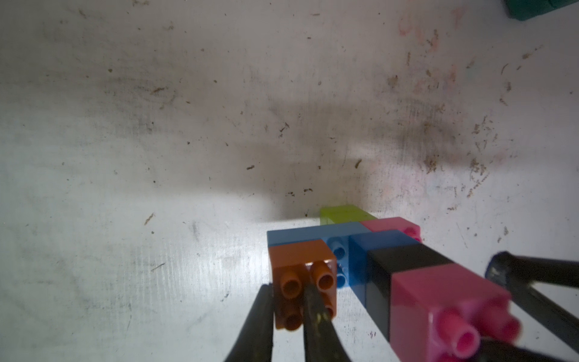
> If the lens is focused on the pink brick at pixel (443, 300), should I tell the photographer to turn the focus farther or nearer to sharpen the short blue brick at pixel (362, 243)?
farther
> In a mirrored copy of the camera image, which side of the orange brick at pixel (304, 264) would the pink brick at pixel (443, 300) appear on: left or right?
left
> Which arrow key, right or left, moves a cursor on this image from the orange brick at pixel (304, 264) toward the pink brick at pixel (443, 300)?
right
